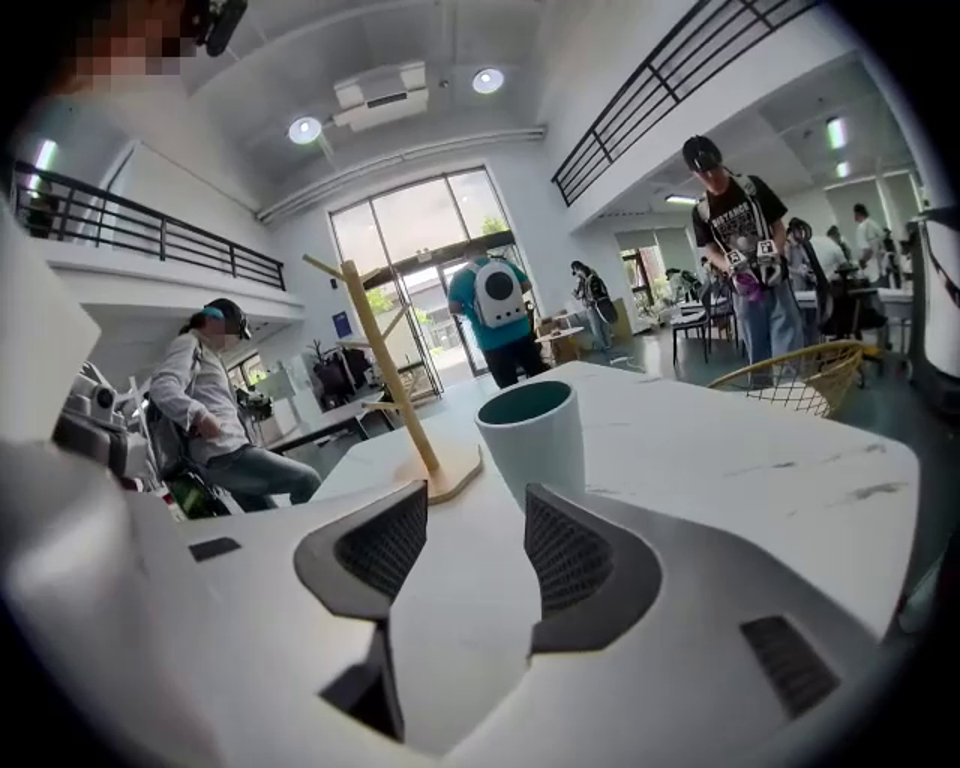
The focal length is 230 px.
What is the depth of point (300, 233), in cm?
332.3
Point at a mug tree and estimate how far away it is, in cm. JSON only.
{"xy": [392, 375], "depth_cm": 31.1}
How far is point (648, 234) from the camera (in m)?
3.965
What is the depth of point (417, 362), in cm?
418.9
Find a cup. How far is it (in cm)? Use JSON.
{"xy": [533, 440], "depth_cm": 14.2}
